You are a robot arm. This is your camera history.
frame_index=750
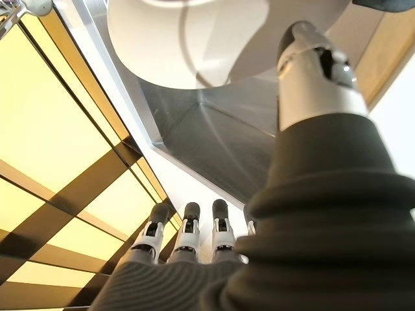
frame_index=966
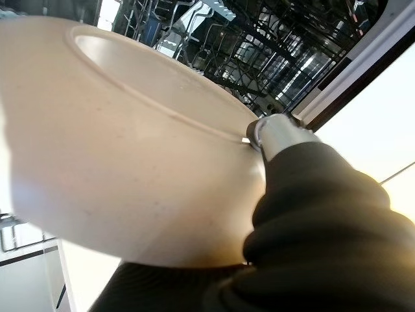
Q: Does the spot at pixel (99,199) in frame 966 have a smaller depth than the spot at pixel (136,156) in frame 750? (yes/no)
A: yes
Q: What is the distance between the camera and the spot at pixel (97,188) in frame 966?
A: about 6.9 cm
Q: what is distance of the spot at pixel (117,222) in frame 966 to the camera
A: about 7.0 cm
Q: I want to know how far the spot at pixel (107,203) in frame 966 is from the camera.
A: about 6.9 cm
